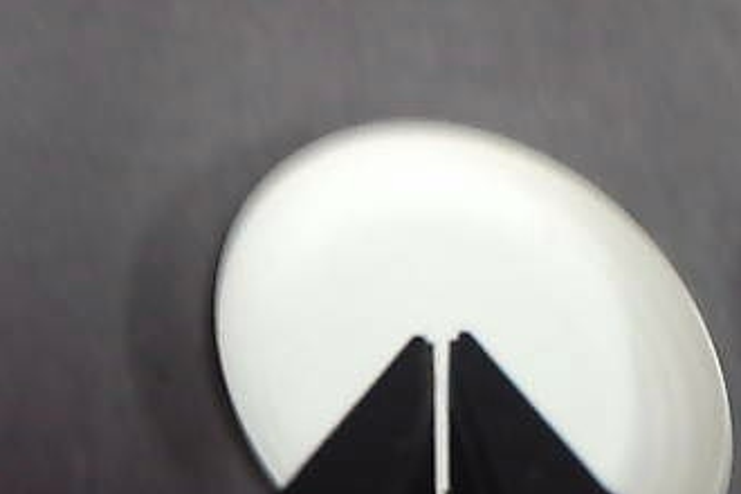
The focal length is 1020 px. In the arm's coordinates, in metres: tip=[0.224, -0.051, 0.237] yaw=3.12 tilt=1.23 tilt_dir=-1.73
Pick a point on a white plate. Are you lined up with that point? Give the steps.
White plate: at (389, 232)
Where the gripper would land if it went straight down: below the image
Error right in the image ≈ 0.049 m
Error up in the image ≈ 0.212 m
Image right, in the arm's axes = (cos(yaw), sin(yaw)) = (cos(3.12), sin(3.12)) = (-1.000, 0.022)
Image up, in the arm's axes = (-sin(yaw), cos(yaw)) = (-0.022, -1.000)
Move = error right × image right + error up × image up = 0.049 × (-1.000, 0.022) + 0.212 × (-0.022, -1.000) = (-0.054, -0.211) m
Goal = tip + move = (0.224, -0.051) + (-0.054, -0.211) = (0.170, -0.262) m
Length of the move = √((-0.054)² + (-0.211)²) = 0.218 m
Lined up (within 0.02 m)? 0.218 ≥ 0.02, so no
